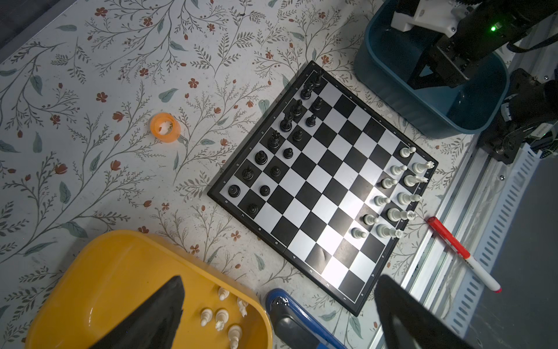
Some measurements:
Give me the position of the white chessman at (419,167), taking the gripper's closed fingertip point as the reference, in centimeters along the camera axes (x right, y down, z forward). [23.8, -6.1, 23.7]
